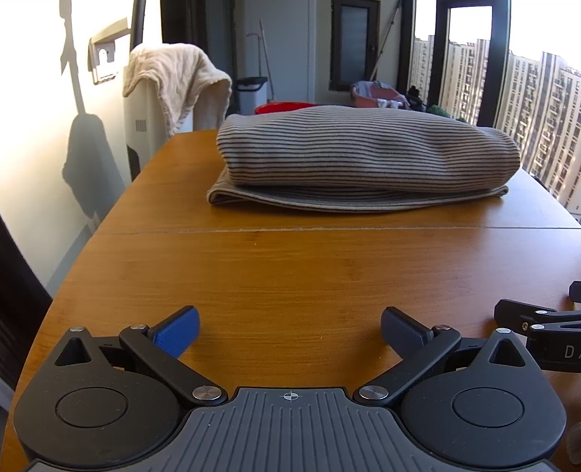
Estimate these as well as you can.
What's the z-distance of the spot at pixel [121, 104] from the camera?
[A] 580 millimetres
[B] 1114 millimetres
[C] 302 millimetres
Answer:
A
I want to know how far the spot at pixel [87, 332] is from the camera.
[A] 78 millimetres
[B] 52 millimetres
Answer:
A
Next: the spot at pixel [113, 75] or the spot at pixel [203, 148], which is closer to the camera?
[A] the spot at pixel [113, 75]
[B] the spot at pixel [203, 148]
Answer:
B
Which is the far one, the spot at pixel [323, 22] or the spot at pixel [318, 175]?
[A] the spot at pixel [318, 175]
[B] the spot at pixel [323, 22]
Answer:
B
